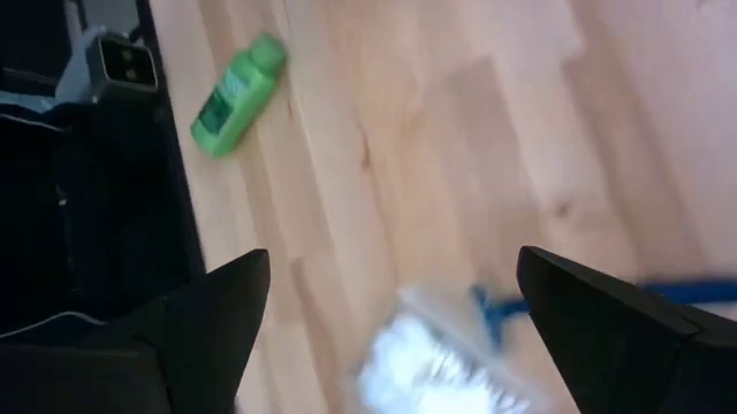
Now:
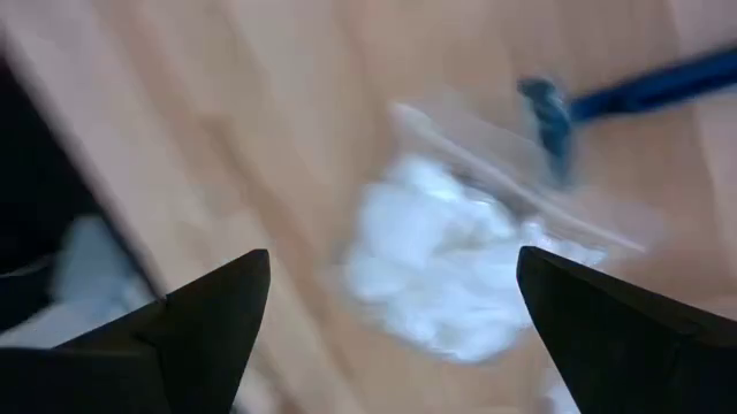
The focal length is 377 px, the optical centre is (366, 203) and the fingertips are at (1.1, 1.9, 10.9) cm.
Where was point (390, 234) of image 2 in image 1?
[389, 363]
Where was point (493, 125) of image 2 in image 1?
[455, 308]
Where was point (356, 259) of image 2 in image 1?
[366, 375]
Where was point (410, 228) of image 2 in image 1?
[401, 361]
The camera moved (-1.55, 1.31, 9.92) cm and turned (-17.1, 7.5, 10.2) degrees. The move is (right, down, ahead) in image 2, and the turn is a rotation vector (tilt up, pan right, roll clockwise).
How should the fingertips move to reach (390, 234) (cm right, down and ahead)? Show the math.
Same point in image 1: (389, 363)
Lens distortion: small
With the camera's turn undone = (389, 363) rotated by (17.1, -7.5, -10.2) degrees = (356, 240)
Disparity in x = 356 − 390 = -34 px
Pixels from centre = 356 − 366 = -10 px
Depth = (focal length × move right − pixels from centre × move ahead) ÷ disparity = (377 × (-1.55) − (-10) × 9.92) ÷ (-34) = (-584.35 − (-99.2)) ÷ (-34) = -485.15 ÷ (-34) = 14.3 cm
Right of the camera = (x − centre x) × depth ÷ focal length = (390 − 366) × 14.3 ÷ 377 = 0.9 cm
Down from the camera = (y − centre y) × depth ÷ focal length = (234 − 203) × 14.3 ÷ 377 = 1.2 cm
From the fingertips = (right, down, depth) − fingertips = (0.9, 1.2, 14.3) − (1.1, 1.9, 10.9) = (-0.2, -0.7, 3.4) cm
Would the fingertips close on that exact spot? no
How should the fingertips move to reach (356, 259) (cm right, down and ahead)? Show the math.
Same point in image 1: (366, 375)
Lens distortion: small
With the camera's turn undone = (366, 375) rotated by (17.1, -7.5, -10.2) degrees = (337, 255)
Disparity in x = 337 − 356 = -19 px
Pixels from centre = 337 − 366 = -29 px
Depth = (focal length × move right − pixels from centre × move ahead) ÷ disparity = (377 × (-1.55) − (-29) × 9.92) ÷ (-19) = (-584.35 − (-287.68)) ÷ (-19) = -296.67 ÷ (-19) = 15.6 cm
Right of the camera = (x − centre x) × depth ÷ focal length = (356 − 366) × 15.6 ÷ 377 = -0.4 cm
Down from the camera = (y − centre y) × depth ÷ focal length = (259 − 203) × 15.6 ÷ 377 = 2.3 cm
From the fingertips = (right, down, depth) − fingertips = (-0.4, 2.3, 15.6) − (1.1, 1.9, 10.9) = (-1.5, 0.4, 4.7) cm
Would the fingertips close on that exact spot? no
